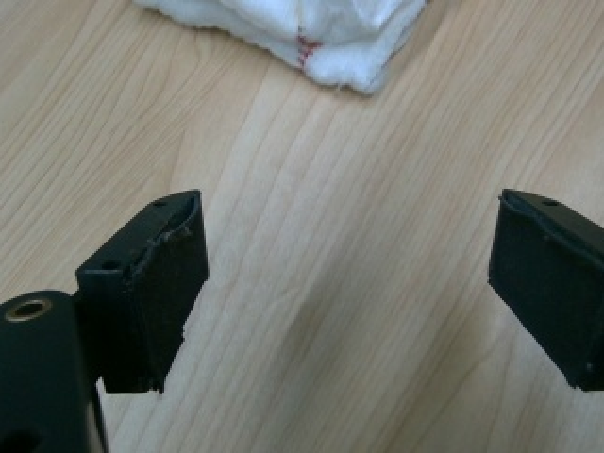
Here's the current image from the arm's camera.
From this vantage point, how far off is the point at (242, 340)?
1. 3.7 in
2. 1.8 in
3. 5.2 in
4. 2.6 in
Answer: 3
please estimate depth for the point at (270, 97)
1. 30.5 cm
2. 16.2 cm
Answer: 2
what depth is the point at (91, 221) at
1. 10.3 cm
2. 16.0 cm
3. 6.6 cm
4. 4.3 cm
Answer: 2
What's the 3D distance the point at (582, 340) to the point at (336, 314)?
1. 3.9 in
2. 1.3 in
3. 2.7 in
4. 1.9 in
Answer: 3
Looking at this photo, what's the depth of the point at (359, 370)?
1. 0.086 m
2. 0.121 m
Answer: 2
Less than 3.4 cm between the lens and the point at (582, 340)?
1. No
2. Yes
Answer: 1
